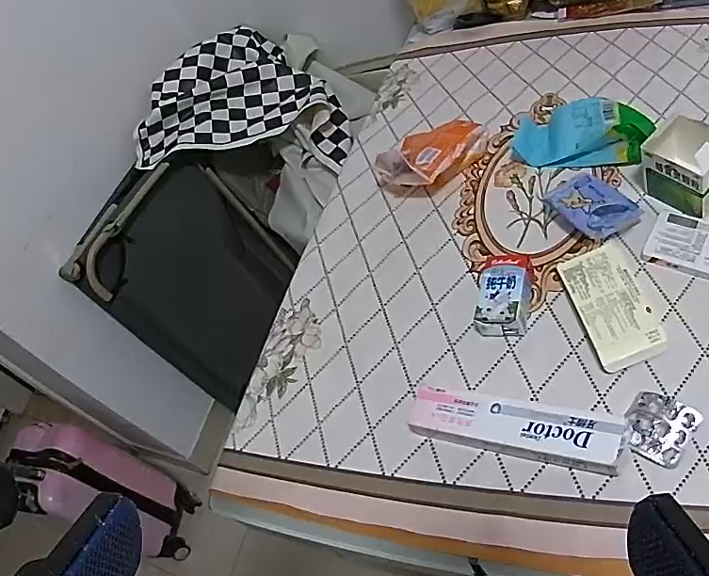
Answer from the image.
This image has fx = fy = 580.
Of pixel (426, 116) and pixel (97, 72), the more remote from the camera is pixel (97, 72).
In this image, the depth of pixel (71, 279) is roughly 116.3 cm.
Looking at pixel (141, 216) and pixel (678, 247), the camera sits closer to pixel (678, 247).
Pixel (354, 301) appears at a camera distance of 70.0 cm.
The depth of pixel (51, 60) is 111.3 cm.
